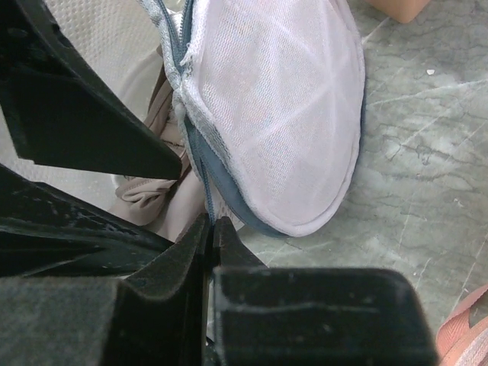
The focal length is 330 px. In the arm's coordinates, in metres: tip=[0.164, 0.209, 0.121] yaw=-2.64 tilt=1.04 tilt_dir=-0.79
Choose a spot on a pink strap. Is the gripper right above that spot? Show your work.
Pink strap: pixel (456, 327)
Going straight down, the gripper lands at: (283, 220)
Gap right in the image ≈ 0.107 m
Gap up in the image ≈ -0.063 m
Image right, in the arm's axes = (cos(yaw), sin(yaw)) = (cos(-2.64), sin(-2.64)) = (-0.877, -0.481)
Image up, in the arm's axes = (-sin(yaw), cos(yaw)) = (0.481, -0.877)
Move = gap right · image right + gap up · image up = 0.107 · (-0.877, -0.481) + (-0.063) · (0.481, -0.877) = (-0.124, 0.004) m
New position = tip + move = (0.164, 0.209) + (-0.124, 0.004) = (0.040, 0.213) m
Distance to move = √((-0.124)² + 0.004²) = 0.124 m
Lined up (within 0.02 m)? 0.124 ≥ 0.02, so no
